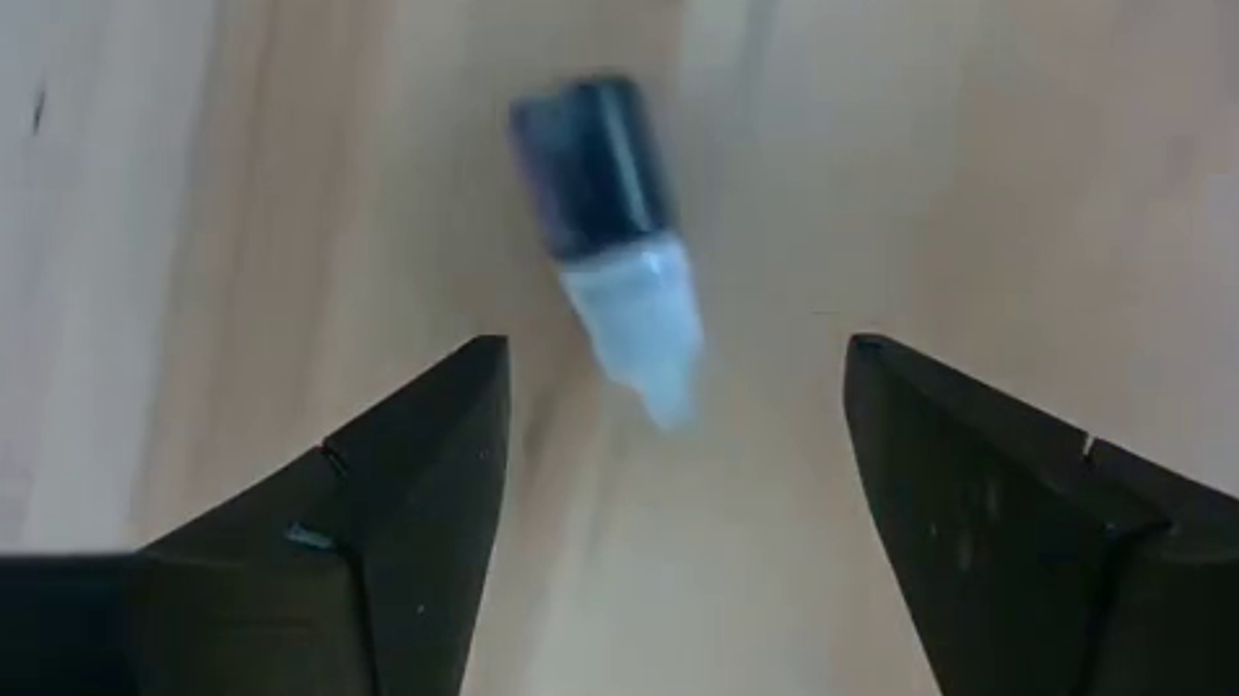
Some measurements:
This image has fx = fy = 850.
Query: The dark cap: how wide?
Result: 1.8 centimeters
Query: Need depth of the dark cap from the camera.
Result: 11.2 centimeters
